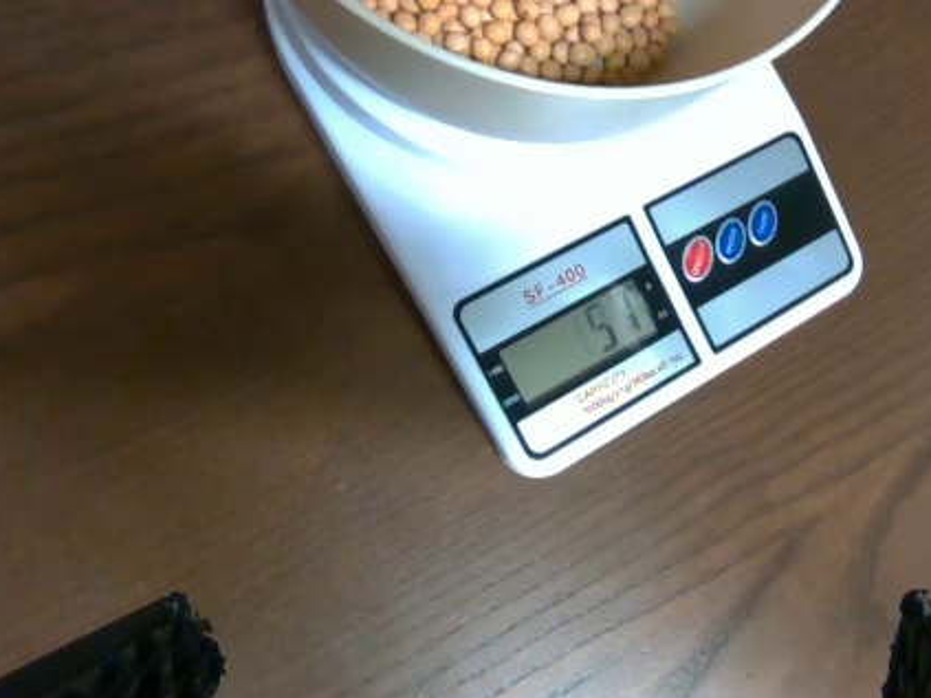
finger alignment to the scale at (x=612, y=260) (centimetres):
right: 1.8, then up: 1.0
the display at (x=604, y=329) lateral side vs the fingertips:
right
TCP approach offset of the display at (x=604, y=329) (centimetres):
14.6
camera range to the scale at (x=612, y=260) (centimetres):
23.2
